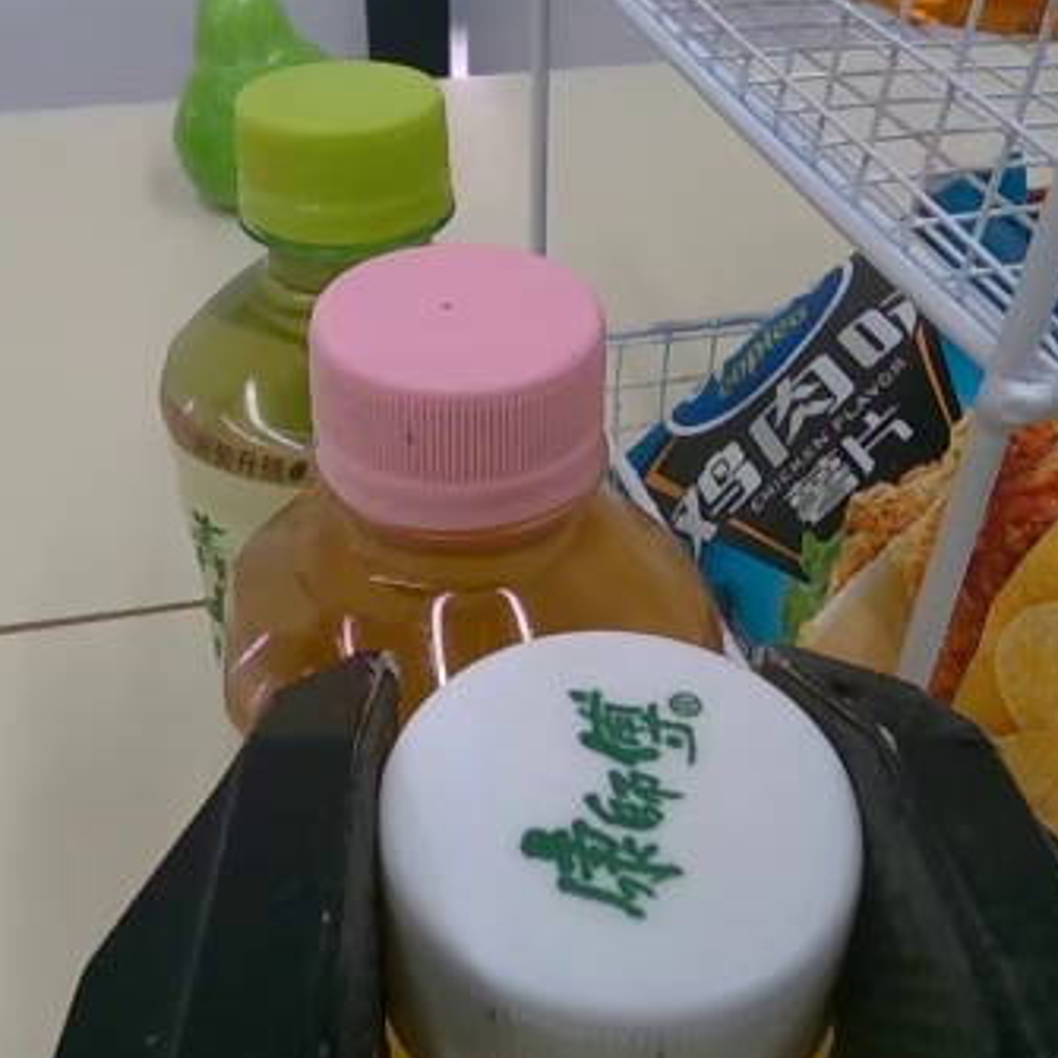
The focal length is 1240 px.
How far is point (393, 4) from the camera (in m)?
0.712
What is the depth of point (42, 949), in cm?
23.3
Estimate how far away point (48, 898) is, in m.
0.242
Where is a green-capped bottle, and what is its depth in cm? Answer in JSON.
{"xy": [339, 137], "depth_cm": 16.4}
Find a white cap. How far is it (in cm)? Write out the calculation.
Position in the image: (620, 847)
Endpoints: (386, 901), (854, 901)
Size in pixels = 854 - 386 = 468 px
Real size ≈ 2.7 cm
Distance from the camera = focal length × real size / size in pixels = 1240 × 2.7 / 468 = 7.2 cm
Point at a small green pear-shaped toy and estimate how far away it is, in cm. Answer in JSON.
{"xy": [251, 36], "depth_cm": 47.3}
